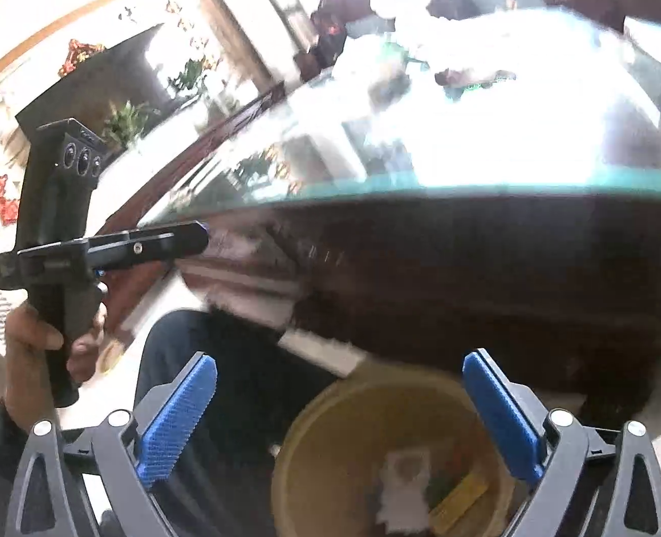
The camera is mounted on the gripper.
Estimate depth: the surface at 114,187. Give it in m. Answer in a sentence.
The camera is separated from the surface at 114,187 by 1.64 m.

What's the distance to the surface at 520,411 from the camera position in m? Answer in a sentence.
The camera sees the surface at 520,411 at a depth of 0.07 m.

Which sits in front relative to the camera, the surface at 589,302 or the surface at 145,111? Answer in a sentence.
Of the surface at 589,302 and the surface at 145,111, the shallower in depth is the surface at 589,302.

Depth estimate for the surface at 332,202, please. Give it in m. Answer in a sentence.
The distance between the camera and the surface at 332,202 comes out to 0.23 m.

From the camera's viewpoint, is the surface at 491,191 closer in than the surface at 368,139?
yes

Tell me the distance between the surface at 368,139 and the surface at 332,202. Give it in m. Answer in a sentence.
The segment joining the surface at 368,139 and the surface at 332,202 has a length of 0.09 m.

